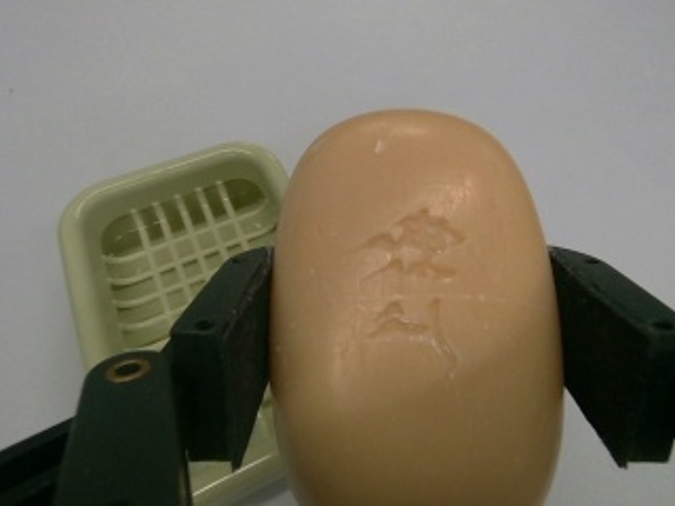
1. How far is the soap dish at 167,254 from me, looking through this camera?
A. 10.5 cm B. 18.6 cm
B
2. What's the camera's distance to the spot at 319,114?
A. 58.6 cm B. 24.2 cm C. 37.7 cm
B
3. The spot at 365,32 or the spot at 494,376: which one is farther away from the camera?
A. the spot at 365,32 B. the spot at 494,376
A
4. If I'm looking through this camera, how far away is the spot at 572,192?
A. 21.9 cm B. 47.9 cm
A
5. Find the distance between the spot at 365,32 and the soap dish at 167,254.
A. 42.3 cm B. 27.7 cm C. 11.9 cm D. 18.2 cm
D
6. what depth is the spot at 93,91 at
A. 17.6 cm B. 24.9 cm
B
